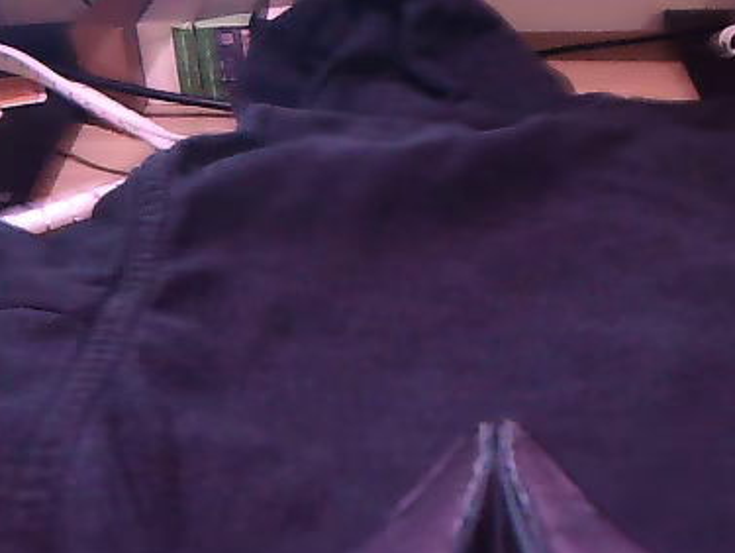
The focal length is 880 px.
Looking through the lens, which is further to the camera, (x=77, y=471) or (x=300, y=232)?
(x=300, y=232)

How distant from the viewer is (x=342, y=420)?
29.8 centimetres

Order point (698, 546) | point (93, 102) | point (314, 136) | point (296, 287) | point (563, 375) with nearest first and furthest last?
point (698, 546), point (563, 375), point (296, 287), point (314, 136), point (93, 102)

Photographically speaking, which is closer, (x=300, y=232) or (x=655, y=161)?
(x=300, y=232)

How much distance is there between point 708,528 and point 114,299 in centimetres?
20.9

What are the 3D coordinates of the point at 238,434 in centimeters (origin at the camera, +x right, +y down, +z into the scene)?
(-4.1, 5.0, 29.0)

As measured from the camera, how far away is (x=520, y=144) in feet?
1.399

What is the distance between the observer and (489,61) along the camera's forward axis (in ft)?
1.644

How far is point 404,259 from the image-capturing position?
0.369m

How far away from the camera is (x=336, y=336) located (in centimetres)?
33.1

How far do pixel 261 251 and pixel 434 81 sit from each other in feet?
0.614

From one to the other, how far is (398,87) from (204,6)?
0.146 m

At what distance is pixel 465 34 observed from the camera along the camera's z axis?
1.678 ft

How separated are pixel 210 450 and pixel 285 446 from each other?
23mm

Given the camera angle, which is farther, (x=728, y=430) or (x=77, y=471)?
(x=728, y=430)

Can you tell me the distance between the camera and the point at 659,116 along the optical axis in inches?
18.41

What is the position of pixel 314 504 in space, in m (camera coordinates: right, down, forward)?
(-0.015, 0.068, 0.269)

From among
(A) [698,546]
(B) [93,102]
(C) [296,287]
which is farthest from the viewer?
(B) [93,102]

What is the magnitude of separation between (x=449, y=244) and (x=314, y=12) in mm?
209

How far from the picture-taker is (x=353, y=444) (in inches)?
11.36

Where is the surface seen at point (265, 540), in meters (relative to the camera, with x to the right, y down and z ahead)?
(-0.029, 0.075, 0.259)

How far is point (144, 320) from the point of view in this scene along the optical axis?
314 millimetres

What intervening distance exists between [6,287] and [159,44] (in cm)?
26.8
